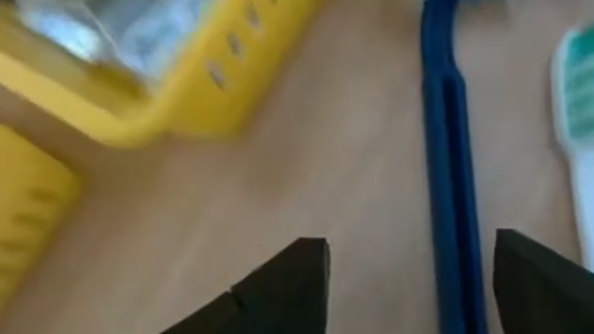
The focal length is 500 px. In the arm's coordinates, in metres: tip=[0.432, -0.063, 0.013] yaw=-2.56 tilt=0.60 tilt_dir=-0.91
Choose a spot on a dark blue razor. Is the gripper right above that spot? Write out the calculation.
Dark blue razor: at (453, 170)
Where the gripper would land: (406, 253)
Gap right in the picture ≈ 0.012 m
Gap up in the picture ≈ 0.021 m
Picture right, in the arm's axes = (cos(yaw), sin(yaw)) = (cos(-2.56), sin(-2.56)) = (-0.836, -0.549)
Picture up, in the arm's axes = (-sin(yaw), cos(yaw)) = (0.549, -0.836)
Move = gap right × picture right + gap up × picture up = 0.012 × (-0.836, -0.549) + 0.021 × (0.549, -0.836) = (0.001, -0.024) m
New position = tip + move = (0.432, -0.063) + (0.001, -0.024) = (0.433, -0.087) m
Length of the move = √(0.001² + (-0.024)²) = 0.024 m
Lined up (within 0.02 m)? 0.024 ≥ 0.02, so no
